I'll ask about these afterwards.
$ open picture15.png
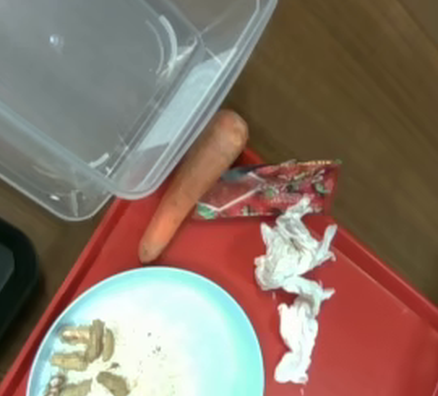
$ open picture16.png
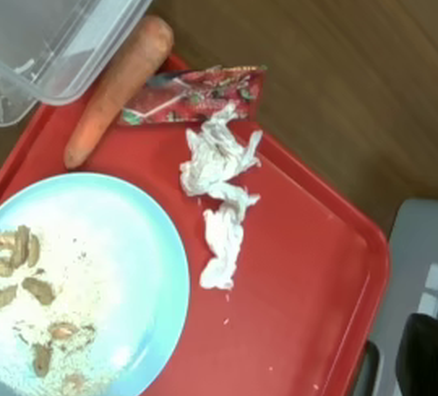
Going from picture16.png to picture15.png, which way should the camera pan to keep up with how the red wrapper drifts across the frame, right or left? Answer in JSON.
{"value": "right"}
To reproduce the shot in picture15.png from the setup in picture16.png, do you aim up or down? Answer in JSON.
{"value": "up"}
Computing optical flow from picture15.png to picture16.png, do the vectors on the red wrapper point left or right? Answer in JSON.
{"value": "left"}
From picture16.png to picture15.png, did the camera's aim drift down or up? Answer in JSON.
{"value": "up"}
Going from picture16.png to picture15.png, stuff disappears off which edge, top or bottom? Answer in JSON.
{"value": "bottom"}
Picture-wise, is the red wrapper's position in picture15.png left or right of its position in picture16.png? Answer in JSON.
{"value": "right"}
